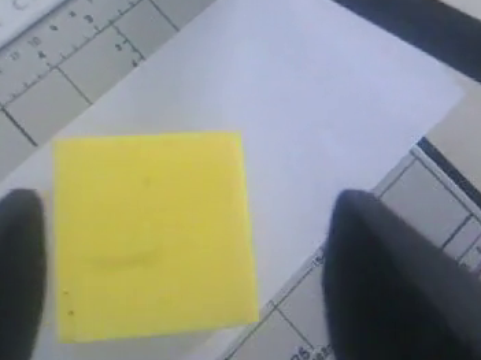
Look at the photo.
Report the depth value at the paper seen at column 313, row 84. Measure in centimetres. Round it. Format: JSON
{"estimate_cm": 29}
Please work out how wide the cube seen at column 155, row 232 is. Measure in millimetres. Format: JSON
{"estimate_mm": 61}
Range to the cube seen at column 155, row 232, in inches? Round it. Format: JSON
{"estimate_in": 8}
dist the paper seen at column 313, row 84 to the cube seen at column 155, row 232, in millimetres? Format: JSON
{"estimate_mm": 112}
